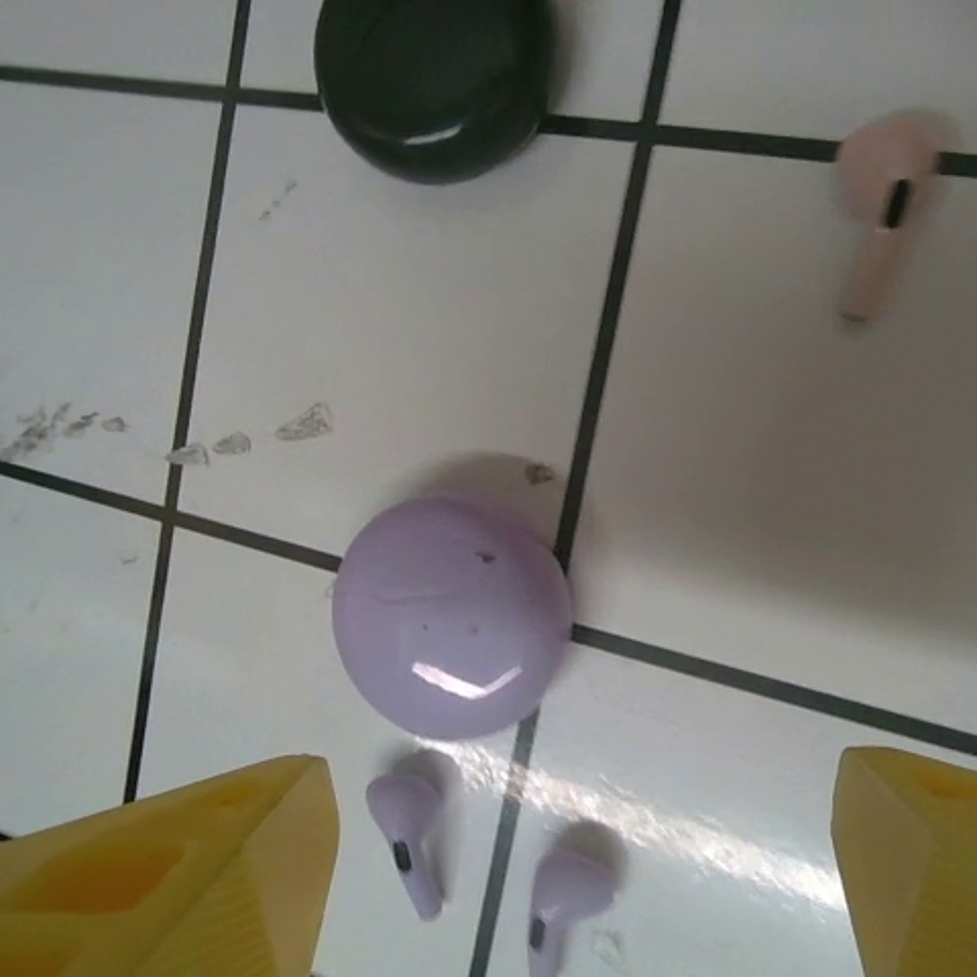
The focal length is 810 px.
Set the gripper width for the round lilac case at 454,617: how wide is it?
About 48 mm.

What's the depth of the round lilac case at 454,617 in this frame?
About 150 mm.

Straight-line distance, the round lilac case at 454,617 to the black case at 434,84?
About 100 mm.

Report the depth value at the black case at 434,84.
About 150 mm.

